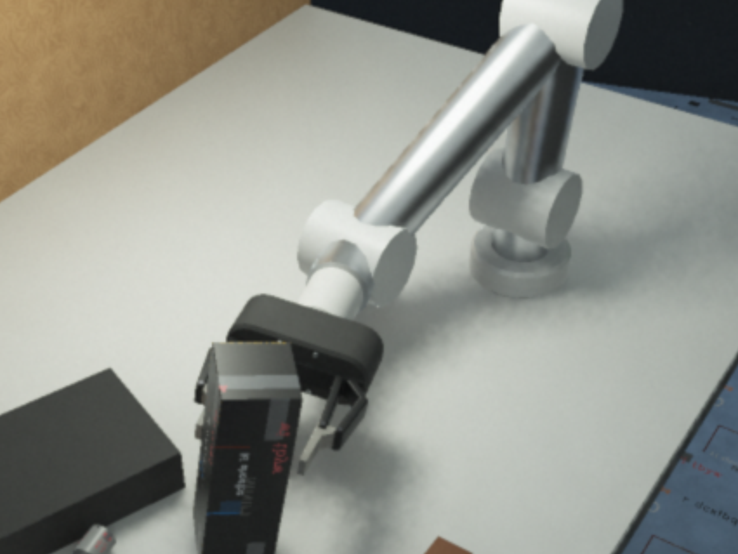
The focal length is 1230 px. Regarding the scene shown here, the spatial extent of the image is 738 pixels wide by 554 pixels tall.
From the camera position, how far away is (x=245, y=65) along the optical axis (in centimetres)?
177.6

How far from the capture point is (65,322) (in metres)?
1.31

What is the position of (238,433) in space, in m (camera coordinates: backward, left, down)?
(-0.935, 0.100, 0.120)

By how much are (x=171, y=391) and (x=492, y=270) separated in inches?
14.64

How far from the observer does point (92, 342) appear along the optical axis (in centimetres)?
128.7

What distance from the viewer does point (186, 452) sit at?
3.813 ft

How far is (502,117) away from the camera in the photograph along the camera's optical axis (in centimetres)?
122.3

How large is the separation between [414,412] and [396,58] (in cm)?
73.9

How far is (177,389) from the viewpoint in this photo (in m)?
1.23

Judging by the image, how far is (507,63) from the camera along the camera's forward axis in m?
1.21

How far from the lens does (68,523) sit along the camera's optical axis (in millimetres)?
1056

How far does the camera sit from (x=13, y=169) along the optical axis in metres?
1.49

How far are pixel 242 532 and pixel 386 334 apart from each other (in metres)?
0.35

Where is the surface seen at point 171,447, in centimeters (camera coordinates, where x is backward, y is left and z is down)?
(-110.2, 17.9, 15.4)

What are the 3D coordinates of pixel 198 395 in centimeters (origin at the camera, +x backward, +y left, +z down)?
(-105.5, 14.7, 10.2)

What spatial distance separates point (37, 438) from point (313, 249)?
32.9 cm
